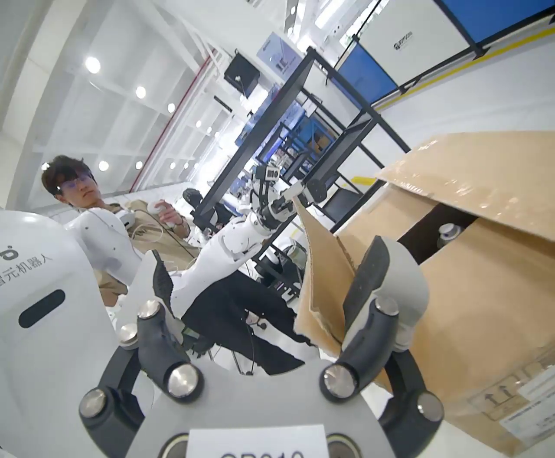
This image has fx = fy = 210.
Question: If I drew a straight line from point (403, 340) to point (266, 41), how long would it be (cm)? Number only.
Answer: 386.7

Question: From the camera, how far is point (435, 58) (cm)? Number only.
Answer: 212.6

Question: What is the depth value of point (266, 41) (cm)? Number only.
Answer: 286.5

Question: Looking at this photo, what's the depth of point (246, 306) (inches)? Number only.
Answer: 36.9

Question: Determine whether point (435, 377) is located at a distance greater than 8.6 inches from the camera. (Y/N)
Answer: N

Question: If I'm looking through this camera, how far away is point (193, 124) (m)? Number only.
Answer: 4.944

